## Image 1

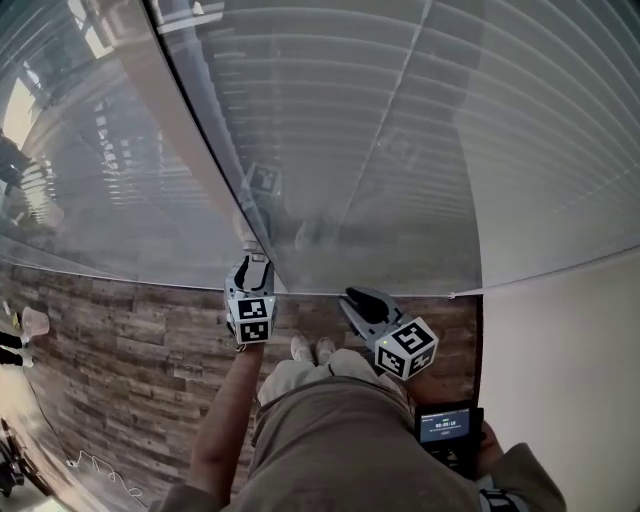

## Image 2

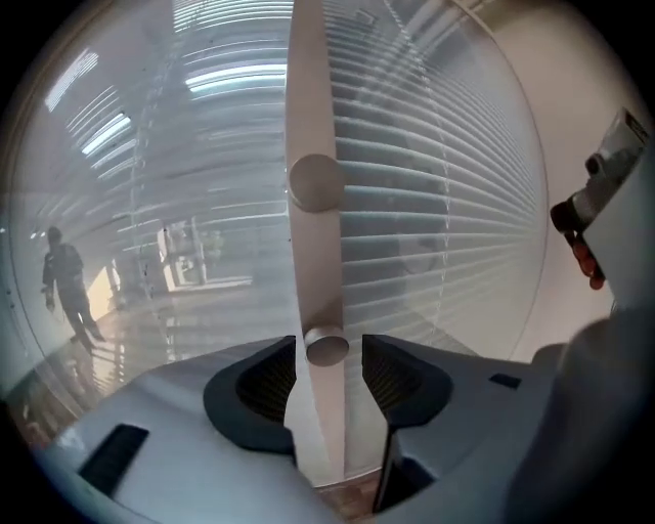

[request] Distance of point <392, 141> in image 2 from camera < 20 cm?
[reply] Yes.
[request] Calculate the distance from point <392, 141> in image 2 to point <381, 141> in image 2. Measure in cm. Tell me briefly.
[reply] Estimated: 1.1 cm.
